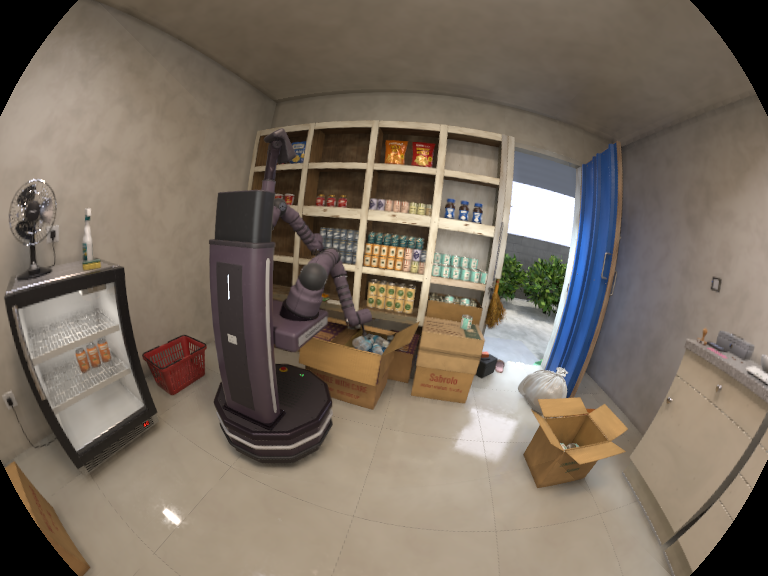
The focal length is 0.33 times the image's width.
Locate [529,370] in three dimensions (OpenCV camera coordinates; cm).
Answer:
(139.3, 79.0, 206.2)

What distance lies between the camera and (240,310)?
76.0cm

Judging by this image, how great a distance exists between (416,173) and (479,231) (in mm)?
678

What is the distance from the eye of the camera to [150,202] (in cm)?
108.2

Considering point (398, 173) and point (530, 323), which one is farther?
point (530, 323)

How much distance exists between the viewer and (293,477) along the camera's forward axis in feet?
2.835

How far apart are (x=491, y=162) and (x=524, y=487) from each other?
7.440ft

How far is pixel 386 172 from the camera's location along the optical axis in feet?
6.407

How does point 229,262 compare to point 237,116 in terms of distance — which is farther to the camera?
point 237,116

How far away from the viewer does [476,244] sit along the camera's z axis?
1981 mm

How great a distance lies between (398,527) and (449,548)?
22.6cm

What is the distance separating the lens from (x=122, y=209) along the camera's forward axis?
0.878 meters

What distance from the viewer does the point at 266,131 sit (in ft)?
6.052

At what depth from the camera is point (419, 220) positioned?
1.782m

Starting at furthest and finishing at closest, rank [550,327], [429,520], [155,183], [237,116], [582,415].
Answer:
[550,327] → [237,116] → [155,183] → [582,415] → [429,520]

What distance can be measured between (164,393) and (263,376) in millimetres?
1071

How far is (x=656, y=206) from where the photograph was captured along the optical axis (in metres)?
1.126

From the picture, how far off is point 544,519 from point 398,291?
1801 millimetres

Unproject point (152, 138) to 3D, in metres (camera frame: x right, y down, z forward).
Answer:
(-1.483, -0.957, 0.926)

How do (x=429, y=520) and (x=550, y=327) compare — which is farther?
(x=550, y=327)

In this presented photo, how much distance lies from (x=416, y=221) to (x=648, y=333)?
6.981 feet

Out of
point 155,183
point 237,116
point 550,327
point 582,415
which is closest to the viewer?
point 582,415

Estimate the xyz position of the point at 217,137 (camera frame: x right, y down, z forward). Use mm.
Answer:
(-1352, -1222, 1489)
